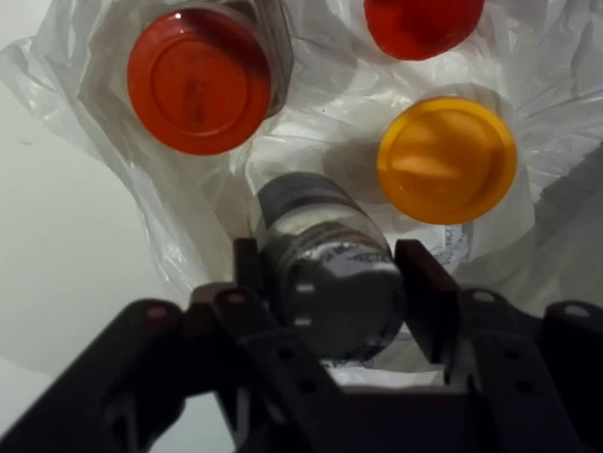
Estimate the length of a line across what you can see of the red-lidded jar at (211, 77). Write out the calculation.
Physical size ~ 4.4 cm
Edge pixels: (191, 0), (231, 149)
Size in pixels = sqrt((231 - 191)**2 + (149 - 0)**2) = 154 px
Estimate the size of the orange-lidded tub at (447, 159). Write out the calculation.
Physical size ~ 5.1 cm
Edge pixels: (446, 97), (446, 225)
Size in pixels = 225 - 97 = 128 px
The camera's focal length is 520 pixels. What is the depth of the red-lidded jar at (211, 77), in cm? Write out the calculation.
Depth = focal length * physical size / size in pixels = 520 * 4.4 / 154 = 14.9 cm
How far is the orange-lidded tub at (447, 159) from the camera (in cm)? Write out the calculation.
Depth = focal length * physical size / size in pixels = 520 * 5.1 / 128 = 20.7 cm
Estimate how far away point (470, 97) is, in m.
0.24
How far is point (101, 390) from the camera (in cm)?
9.3
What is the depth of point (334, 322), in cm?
14.8
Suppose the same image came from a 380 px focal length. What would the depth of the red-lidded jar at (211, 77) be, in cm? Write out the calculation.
Depth = focal length * physical size / size in pixels = 380 * 4.4 / 154 = 10.9 cm
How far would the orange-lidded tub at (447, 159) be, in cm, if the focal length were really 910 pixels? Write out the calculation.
Depth = focal length * physical size / size in pixels = 910 * 5.1 / 128 = 36.3 cm
